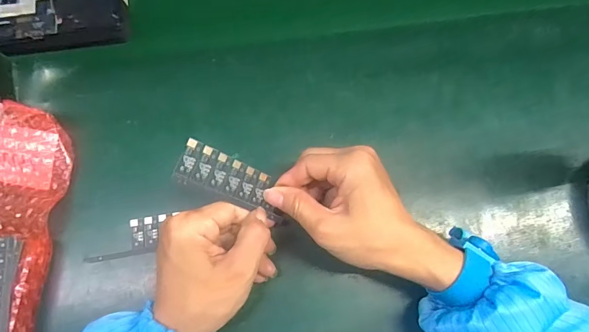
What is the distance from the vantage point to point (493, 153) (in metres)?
0.336

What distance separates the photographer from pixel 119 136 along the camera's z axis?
0.338 meters

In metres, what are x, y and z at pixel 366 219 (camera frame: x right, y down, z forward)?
(0.047, 0.035, 0.244)

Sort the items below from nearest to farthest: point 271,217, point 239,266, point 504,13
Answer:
point 239,266
point 271,217
point 504,13

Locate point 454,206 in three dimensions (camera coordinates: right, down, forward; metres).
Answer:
(0.138, 0.035, 0.323)

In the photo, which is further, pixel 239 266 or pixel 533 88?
pixel 533 88

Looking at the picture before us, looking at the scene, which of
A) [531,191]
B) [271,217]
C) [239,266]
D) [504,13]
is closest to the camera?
[239,266]

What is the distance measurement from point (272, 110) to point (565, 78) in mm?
277

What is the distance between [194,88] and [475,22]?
28.5cm

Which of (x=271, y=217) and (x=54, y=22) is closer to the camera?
(x=271, y=217)

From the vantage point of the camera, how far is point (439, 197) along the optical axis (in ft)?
1.069

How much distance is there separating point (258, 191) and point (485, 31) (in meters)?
0.279

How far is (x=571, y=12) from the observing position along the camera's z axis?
371 mm

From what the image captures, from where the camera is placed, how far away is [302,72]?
354mm

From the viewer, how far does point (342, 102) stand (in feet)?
1.142

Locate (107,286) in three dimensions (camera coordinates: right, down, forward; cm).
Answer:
(-15.4, 9.9, 30.7)

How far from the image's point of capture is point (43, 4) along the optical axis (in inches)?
13.82

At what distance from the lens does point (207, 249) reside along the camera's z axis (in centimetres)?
24.8

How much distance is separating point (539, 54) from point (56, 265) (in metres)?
0.476

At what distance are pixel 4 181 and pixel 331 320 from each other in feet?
1.001

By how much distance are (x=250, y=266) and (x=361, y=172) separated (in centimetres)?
9.6

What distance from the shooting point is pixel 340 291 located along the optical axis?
1.009 ft

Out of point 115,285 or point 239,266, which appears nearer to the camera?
point 239,266
